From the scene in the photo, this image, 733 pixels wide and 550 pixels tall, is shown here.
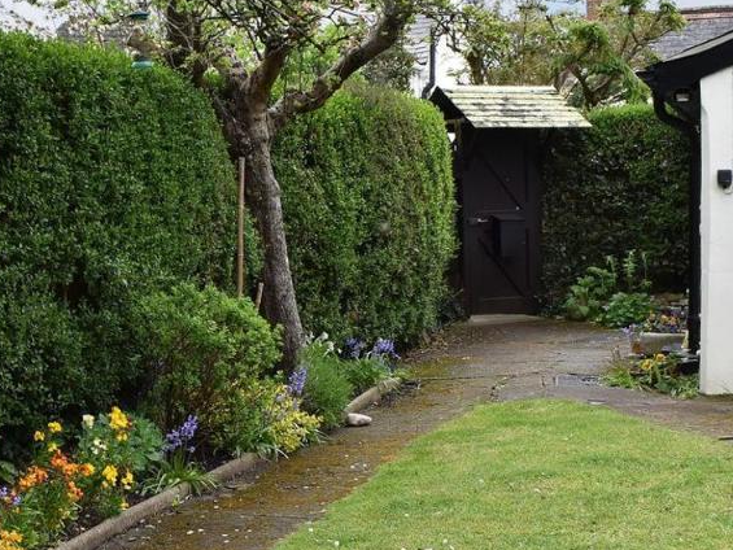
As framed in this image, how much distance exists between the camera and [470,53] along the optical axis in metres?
23.1

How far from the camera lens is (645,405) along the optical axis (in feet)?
34.2

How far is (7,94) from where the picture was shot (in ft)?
22.7

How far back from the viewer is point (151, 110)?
8.61 meters

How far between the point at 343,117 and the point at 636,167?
23.6 feet

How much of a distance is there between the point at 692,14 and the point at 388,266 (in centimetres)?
2027

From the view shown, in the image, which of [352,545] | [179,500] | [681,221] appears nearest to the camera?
[352,545]

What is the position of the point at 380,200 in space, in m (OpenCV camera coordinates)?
(0.16, -0.87, 13.87)

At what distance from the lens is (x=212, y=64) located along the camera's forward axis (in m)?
9.81

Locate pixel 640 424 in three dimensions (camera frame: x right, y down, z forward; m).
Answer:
(2.10, 1.15, 9.23)

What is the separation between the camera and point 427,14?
957 cm

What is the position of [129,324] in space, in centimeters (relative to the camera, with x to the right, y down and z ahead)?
(-166, 35, 815)

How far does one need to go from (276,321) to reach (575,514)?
4.47 m

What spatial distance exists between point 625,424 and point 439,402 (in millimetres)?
2377

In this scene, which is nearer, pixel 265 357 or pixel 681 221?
pixel 265 357

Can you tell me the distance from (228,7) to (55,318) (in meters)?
2.26

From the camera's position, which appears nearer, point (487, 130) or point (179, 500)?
point (179, 500)

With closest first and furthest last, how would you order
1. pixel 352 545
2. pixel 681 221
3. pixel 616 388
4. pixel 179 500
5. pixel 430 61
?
1. pixel 352 545
2. pixel 179 500
3. pixel 616 388
4. pixel 681 221
5. pixel 430 61

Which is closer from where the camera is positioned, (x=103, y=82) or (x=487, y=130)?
(x=103, y=82)

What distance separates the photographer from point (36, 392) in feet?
24.1

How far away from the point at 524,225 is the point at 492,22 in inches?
371

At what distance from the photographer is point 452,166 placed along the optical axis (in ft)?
59.9

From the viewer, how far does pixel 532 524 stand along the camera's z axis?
6.43 metres
